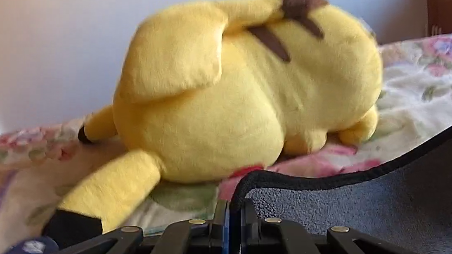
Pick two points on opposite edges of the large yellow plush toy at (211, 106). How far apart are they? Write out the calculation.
Real span ≈ 21.6 cm
Opposite edges: (176, 4), (234, 172)
Apparent span = √((234 − 176)² + (172 − 4)²) = 178 px
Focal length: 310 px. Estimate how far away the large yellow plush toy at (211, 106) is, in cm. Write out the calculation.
Depth = focal length × real span / apparent span = 310 × 21.6 / 178 = 37.6 cm
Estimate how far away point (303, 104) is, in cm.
37.9
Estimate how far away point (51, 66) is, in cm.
121.0
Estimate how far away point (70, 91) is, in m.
1.284
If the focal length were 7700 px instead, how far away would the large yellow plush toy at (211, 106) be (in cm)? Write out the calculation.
Depth = focal length × real span / apparent span = 7700 × 21.6 / 178 = 934.4 cm
